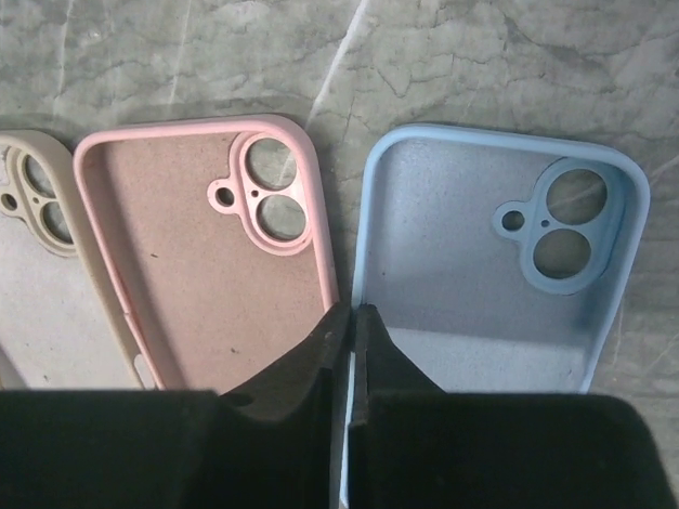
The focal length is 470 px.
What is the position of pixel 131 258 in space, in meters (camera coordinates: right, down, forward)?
(-0.073, 0.001, 0.171)

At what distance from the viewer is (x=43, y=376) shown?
0.216m

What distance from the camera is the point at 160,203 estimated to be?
0.159 meters

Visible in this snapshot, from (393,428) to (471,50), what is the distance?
113 mm

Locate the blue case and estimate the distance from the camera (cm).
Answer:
(467, 278), 14.7 cm

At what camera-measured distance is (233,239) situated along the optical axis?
0.523 ft

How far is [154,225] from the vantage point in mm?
163

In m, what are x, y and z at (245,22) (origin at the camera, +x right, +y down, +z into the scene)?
(-0.025, -0.063, 0.129)

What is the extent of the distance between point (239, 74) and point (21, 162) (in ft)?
0.284

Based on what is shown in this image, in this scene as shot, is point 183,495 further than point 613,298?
No

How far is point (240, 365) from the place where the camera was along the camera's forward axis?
0.185 metres

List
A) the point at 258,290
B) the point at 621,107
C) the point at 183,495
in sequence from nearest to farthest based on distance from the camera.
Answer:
the point at 183,495
the point at 621,107
the point at 258,290

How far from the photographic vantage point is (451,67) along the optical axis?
12.2 cm

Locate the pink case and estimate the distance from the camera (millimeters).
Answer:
[196,268], 168 millimeters

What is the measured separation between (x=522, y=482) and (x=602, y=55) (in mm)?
119

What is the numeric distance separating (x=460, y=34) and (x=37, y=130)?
0.137 m

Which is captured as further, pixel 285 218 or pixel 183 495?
pixel 285 218

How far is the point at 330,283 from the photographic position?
0.154 m

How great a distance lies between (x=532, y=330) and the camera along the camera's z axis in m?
0.150
